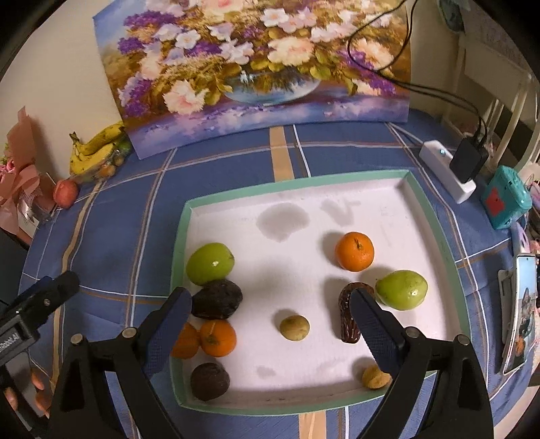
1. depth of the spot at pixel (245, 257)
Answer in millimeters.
221 millimeters from the camera.
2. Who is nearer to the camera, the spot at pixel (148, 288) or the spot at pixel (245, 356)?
That's the spot at pixel (245, 356).
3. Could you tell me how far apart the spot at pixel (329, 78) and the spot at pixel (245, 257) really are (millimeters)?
I'd say 327 millimeters.
